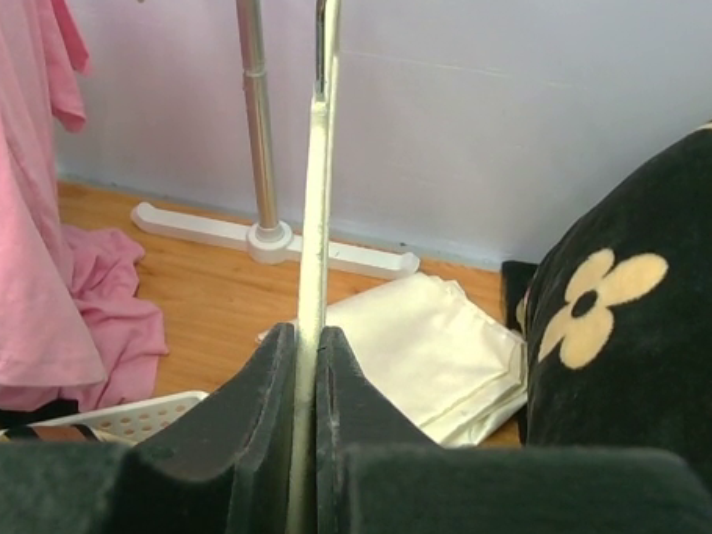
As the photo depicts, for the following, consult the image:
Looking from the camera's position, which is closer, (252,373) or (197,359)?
(252,373)

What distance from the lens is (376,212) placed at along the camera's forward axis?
31.77 inches

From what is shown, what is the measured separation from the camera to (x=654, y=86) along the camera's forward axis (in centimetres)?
62.0

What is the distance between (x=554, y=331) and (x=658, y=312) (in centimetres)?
9.8

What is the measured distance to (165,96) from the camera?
0.778 m

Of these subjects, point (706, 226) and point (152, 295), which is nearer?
point (706, 226)

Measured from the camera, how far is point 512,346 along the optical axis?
617mm

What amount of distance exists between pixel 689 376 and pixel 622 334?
0.063 metres

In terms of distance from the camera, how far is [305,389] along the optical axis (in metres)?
0.130

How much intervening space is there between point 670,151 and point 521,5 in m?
0.207

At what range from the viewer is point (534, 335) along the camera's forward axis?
518 mm

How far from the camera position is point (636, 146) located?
26.08 inches

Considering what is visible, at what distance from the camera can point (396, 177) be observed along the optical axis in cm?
76.6

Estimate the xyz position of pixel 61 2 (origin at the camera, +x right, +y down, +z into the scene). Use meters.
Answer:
(-0.317, -0.285, 0.638)

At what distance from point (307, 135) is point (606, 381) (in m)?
0.497

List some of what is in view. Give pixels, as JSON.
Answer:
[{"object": "cream hanger", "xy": [313, 235]}]

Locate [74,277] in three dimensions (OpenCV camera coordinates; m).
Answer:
(-0.318, 0.012, 0.674)

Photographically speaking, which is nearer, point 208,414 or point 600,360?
point 208,414
